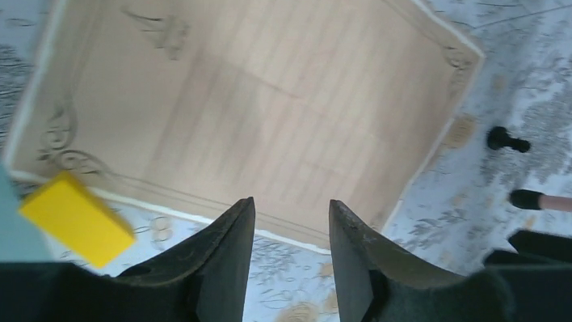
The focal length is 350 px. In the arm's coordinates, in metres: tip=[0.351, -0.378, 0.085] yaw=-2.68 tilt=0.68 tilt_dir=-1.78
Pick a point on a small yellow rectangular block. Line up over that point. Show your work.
Small yellow rectangular block: at (62, 208)
Where the gripper would land: (237, 156)
Offset right in the image: about -0.092 m
Offset up in the image: about -0.009 m
Image right, in the arm's axes = (cos(yaw), sin(yaw)) = (cos(-2.68), sin(-2.68)) = (-0.895, -0.445)
Image up, in the arm's axes = (-sin(yaw), cos(yaw)) = (0.445, -0.895)
Move = offset right * image right + offset up * image up = -0.092 * (-0.895, -0.445) + (-0.009) * (0.445, -0.895) = (0.078, 0.049) m
New position = tip + move = (0.351, -0.378) + (0.078, 0.049) = (0.429, -0.329) m
Distance to move = sqrt(0.078^2 + 0.049^2) = 0.092 m
Lined up to begin with (within 0.02 m)? 0.092 >= 0.02, so no
